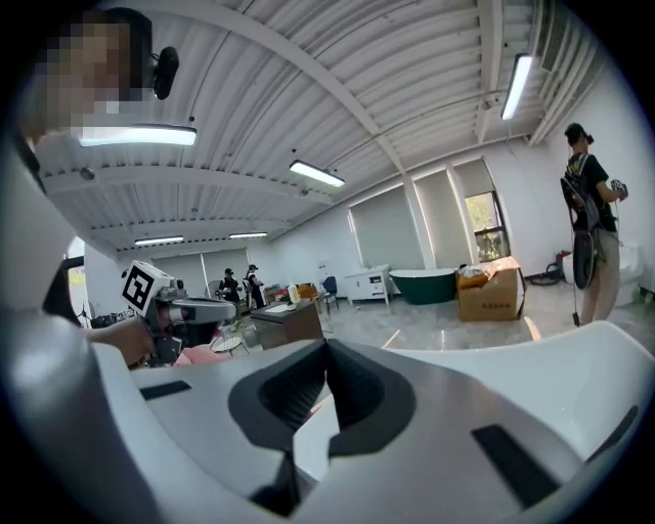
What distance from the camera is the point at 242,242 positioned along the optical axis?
4.54 meters

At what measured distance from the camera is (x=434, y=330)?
1.73 m

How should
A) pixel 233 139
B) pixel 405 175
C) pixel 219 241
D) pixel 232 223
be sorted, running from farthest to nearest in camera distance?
pixel 219 241 → pixel 232 223 → pixel 405 175 → pixel 233 139

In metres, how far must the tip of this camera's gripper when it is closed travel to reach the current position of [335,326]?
2.81

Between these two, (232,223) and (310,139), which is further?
(232,223)

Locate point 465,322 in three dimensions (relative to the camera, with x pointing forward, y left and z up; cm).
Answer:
(158.1, -176.1, -79.1)

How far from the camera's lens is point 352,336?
7.297ft

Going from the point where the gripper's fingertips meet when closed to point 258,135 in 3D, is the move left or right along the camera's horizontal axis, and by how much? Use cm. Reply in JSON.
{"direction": "left", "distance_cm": 90.7}

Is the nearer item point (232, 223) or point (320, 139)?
point (320, 139)

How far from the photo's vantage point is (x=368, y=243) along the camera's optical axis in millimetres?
3884

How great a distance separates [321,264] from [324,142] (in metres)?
3.27

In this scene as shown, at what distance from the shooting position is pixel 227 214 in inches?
127.12

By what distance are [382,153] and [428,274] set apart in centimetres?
243.0

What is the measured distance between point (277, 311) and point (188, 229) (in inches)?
138.36

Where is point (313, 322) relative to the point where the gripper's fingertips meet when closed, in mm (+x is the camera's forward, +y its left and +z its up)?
(1576, 195, -630)

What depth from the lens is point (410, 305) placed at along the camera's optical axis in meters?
2.78

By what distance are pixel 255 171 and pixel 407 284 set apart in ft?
10.92

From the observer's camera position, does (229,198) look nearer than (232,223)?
Yes

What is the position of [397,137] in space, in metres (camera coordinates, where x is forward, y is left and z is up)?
(2.038, -1.102, 2.092)

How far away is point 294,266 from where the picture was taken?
524.6 cm

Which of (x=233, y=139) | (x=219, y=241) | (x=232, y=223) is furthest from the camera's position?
(x=219, y=241)

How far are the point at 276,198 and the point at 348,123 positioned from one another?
2.25 meters

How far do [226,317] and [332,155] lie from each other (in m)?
2.83

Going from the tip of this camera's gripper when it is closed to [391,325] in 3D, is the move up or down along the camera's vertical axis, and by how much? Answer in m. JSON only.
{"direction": "down", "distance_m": 0.926}

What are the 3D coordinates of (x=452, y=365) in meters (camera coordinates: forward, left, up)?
(0.582, -0.625, -0.531)

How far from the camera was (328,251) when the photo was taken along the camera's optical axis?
4.49 metres

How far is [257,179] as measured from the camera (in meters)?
2.32
